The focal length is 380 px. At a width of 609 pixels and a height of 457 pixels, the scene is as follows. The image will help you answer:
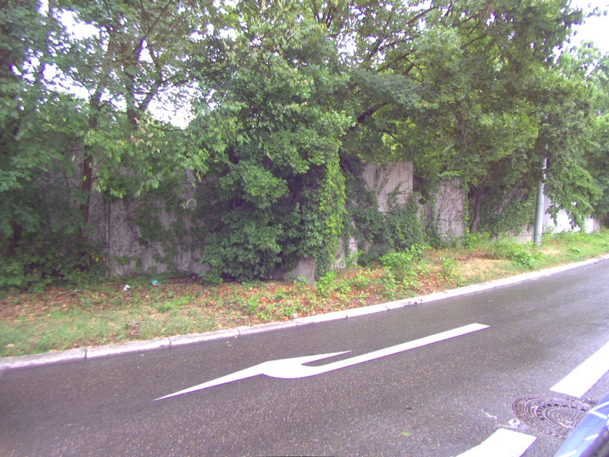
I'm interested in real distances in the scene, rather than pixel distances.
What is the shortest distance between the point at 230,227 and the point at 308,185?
1.97m

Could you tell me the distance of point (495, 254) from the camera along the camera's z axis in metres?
13.4

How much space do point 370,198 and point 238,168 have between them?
5.76 metres

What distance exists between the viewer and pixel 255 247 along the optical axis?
7.69m

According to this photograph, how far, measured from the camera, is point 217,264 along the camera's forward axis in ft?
25.1

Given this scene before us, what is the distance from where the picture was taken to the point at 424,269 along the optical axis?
34.6ft

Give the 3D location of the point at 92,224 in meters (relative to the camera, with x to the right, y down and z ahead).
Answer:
(-3.89, -0.06, 6.87)

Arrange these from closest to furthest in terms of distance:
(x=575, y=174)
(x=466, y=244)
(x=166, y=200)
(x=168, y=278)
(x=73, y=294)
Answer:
(x=73, y=294)
(x=168, y=278)
(x=166, y=200)
(x=466, y=244)
(x=575, y=174)

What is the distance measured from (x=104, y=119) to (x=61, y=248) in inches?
156

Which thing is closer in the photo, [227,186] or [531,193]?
[227,186]

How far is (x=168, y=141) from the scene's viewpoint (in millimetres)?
6145

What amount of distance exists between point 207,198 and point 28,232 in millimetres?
3335

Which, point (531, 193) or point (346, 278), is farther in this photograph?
point (531, 193)

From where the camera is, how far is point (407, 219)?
38.4 ft

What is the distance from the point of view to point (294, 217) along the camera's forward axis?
808 centimetres

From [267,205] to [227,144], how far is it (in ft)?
5.00

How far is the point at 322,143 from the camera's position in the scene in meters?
7.14

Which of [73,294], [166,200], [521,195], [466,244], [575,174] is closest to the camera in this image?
[73,294]

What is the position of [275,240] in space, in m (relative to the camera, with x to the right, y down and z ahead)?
(-0.59, 0.24, 7.73)

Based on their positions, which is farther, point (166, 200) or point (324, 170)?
point (166, 200)

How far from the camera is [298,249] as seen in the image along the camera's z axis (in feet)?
28.5

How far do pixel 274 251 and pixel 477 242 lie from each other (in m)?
11.0

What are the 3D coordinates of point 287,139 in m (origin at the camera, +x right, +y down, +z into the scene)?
(-0.31, -1.59, 6.98)
